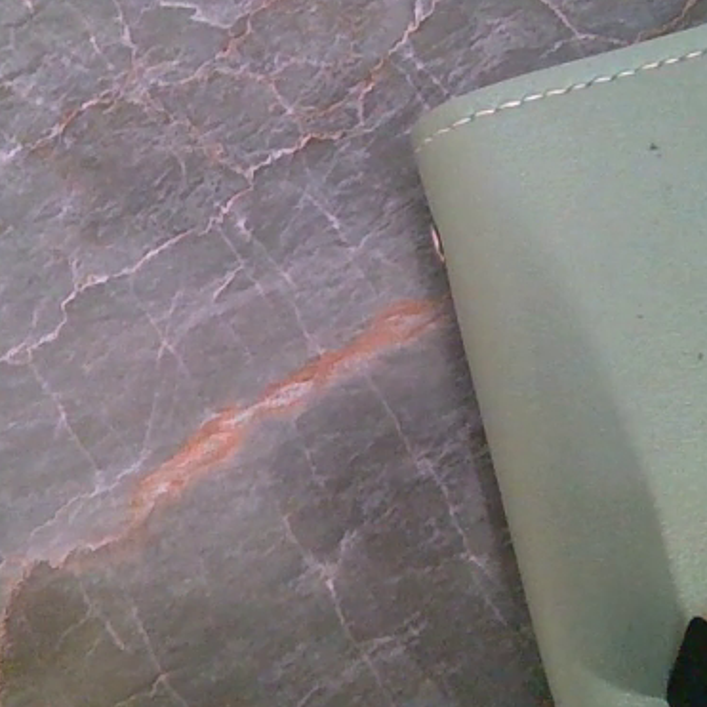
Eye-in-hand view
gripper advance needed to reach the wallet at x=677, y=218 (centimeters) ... 2.2
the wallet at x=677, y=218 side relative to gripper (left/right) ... right
